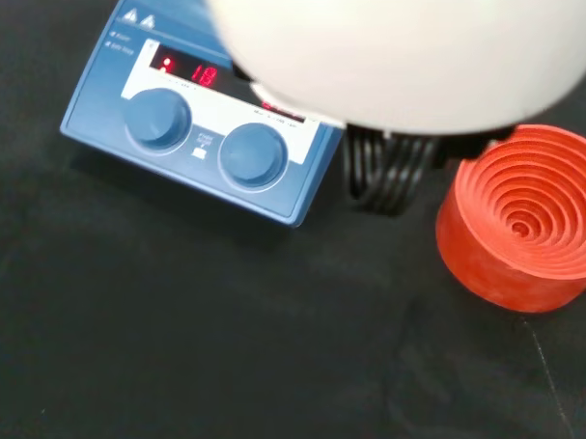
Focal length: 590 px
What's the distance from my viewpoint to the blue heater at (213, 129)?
Maybe 0.348 m.

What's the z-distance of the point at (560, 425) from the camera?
0.306 m.

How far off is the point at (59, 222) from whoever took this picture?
Depth: 0.362 m.

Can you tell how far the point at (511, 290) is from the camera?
Its depth is about 0.317 m.

